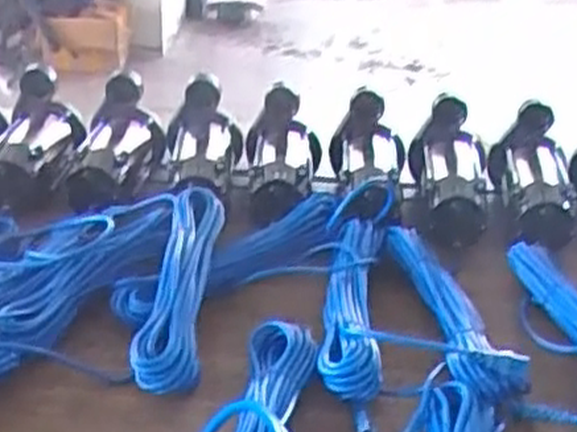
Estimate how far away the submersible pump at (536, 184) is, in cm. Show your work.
Endpoints: (521, 106), (560, 249)
Real size ≈ 21.8 cm
Size in pixels = sqrt((560 - 521)^2 + (249 - 106)^2) = 148 px
Focal length ≈ 880 px
Distance = focal length * real size / size in pixels = 880 * 21.8 / 148 = 129.6 cm
